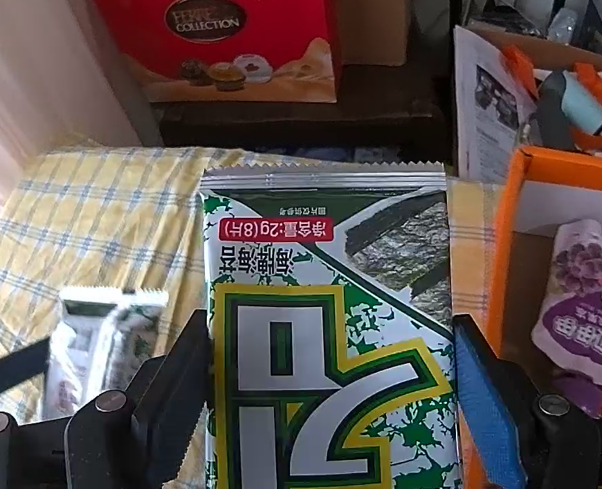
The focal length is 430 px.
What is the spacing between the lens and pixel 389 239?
4.72 inches

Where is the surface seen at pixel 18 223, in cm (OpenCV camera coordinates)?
(-26.3, -1.4, 33.3)

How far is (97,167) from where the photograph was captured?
344 mm

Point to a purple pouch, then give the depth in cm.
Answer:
(584, 294), 19.7 cm

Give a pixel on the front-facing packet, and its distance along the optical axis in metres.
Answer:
(333, 371), 0.108 metres

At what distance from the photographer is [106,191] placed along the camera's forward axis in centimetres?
32.7

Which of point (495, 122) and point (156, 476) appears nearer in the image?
point (156, 476)

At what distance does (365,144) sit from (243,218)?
0.51 metres

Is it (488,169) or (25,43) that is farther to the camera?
(488,169)

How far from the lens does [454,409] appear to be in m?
0.10

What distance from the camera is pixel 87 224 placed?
31.4 cm

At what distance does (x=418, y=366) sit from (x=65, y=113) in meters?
0.49

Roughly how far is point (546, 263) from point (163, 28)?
0.53 metres

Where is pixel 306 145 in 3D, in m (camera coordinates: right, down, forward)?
(0.008, -0.145, 0.616)

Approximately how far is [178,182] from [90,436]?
26.2cm

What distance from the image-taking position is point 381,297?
0.374ft

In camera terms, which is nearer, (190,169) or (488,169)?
(190,169)

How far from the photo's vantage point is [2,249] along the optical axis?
322mm

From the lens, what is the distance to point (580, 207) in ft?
0.69
